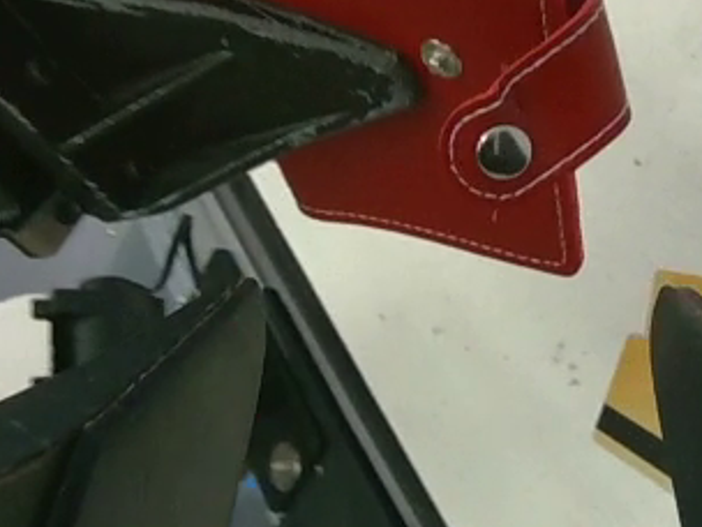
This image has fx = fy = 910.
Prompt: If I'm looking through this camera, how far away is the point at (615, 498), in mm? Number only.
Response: 404

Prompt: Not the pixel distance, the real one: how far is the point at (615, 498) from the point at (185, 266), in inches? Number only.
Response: 16.8

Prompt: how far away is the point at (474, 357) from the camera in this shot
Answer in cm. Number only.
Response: 48.5

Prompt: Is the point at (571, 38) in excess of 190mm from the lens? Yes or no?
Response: no

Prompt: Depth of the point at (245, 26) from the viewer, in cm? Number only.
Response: 17.6

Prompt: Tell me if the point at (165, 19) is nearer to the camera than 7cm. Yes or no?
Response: no

